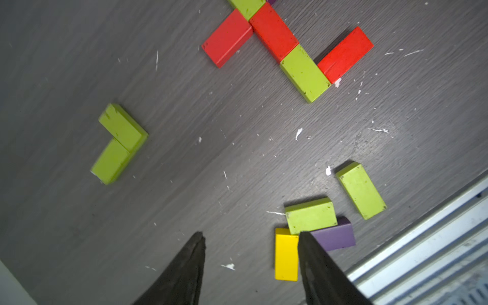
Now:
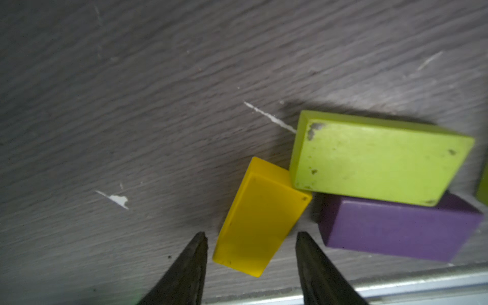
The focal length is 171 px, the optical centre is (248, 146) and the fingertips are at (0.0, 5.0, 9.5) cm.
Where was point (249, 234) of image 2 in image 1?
[285, 259]
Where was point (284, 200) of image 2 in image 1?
[290, 241]
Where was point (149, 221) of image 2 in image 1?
[244, 272]
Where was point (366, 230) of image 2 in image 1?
[322, 241]
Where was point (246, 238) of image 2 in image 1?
[284, 261]
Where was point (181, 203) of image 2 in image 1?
[255, 258]
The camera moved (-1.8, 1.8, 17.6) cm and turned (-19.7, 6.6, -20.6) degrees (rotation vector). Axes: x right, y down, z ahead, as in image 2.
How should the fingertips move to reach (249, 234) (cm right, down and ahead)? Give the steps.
Same point in image 1: (285, 259)
Lens distortion: small, but non-square pixels can throw off triangulation
Depth ≈ 8.5 cm
Right of the camera ≈ 0.1 cm
Down from the camera ≈ 4.1 cm
From the fingertips = (right, down, depth) − fingertips = (0.1, 4.1, 8.5) − (0.0, 5.0, 9.5) = (0.1, -0.9, -1.0) cm
Would the fingertips close on that exact spot? maybe
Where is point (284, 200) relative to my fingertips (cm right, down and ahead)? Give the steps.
Same point in image 1: (290, 241)
Lens distortion: small, but non-square pixels can throw off triangulation
Depth ≈ 7.6 cm
Right of the camera = (x − centre x) × depth ÷ focal length = (284 − 248) × 7.6 ÷ 171 = 1.6 cm
Down from the camera = (y − centre y) × depth ÷ focal length = (200 − 146) × 7.6 ÷ 171 = 2.4 cm
From the fingertips = (right, down, depth) − fingertips = (1.6, 2.4, 7.6) − (0.0, 5.0, 9.5) = (1.6, -2.6, -1.9) cm
Would the fingertips close on that exact spot? no
